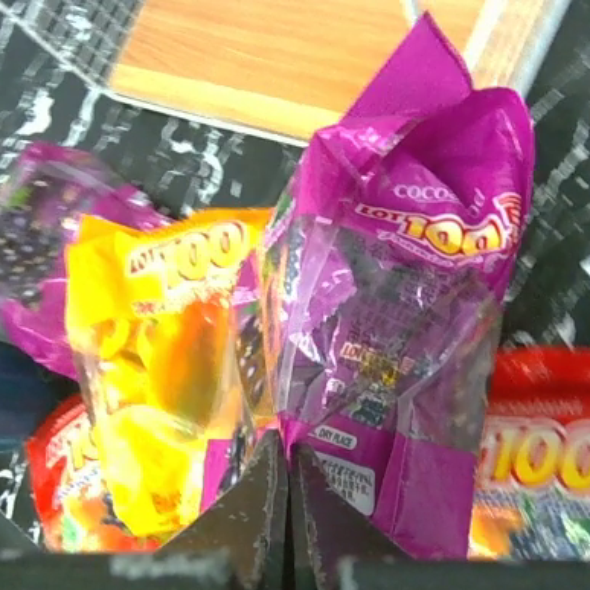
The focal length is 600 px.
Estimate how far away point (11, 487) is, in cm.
44.9
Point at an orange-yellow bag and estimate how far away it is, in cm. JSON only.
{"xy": [148, 316], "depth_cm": 30.4}
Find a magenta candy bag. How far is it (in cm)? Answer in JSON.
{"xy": [6, 275], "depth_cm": 37.6}
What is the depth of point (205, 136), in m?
0.415
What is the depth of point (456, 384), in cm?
14.7
